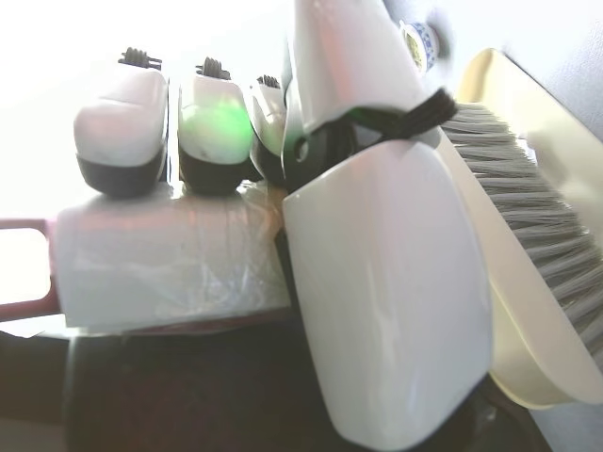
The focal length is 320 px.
The photo places the spot at (495, 58) at a depth of twenty-three centimetres.
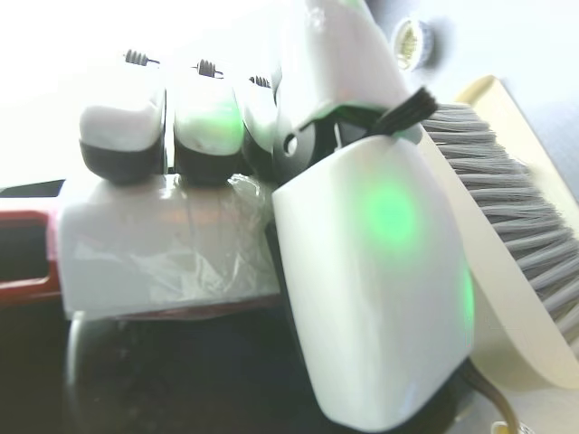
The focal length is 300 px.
The photo places the spot at (488, 80) at a depth of twenty-four centimetres.
